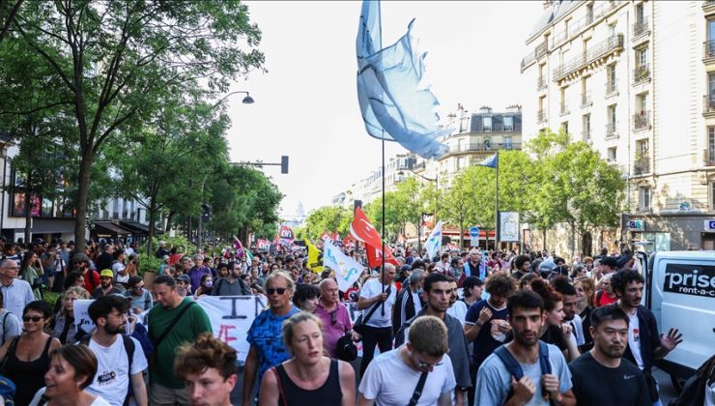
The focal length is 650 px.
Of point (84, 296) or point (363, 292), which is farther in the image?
point (363, 292)

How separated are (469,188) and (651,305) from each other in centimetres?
4841

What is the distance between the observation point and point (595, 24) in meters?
45.1

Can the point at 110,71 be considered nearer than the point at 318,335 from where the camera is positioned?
No

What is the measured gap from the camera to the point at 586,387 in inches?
148

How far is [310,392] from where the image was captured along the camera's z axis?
362 centimetres

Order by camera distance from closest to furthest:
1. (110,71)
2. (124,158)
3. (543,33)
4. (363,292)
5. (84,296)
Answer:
(84,296)
(363,292)
(110,71)
(124,158)
(543,33)

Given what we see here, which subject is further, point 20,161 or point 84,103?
point 20,161

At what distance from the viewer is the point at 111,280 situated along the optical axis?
9391 mm

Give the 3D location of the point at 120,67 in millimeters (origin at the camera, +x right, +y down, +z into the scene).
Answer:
(-5985, -3425, 16344)

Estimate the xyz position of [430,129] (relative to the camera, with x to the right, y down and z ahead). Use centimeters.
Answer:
(95, -96, 844)

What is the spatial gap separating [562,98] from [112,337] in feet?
162

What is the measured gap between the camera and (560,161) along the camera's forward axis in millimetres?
40688

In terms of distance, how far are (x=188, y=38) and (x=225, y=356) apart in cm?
1430

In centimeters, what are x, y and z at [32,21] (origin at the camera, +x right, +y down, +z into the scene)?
(-771, -430, 1536)

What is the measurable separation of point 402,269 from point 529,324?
8.50m

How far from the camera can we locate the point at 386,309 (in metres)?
8.34

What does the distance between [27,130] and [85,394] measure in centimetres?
1790

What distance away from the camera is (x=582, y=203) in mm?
40219

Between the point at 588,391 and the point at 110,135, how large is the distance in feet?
64.5

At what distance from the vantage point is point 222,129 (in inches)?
1032

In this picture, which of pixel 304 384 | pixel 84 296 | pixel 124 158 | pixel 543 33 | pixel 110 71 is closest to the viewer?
pixel 304 384

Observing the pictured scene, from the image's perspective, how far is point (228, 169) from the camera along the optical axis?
32.1 m
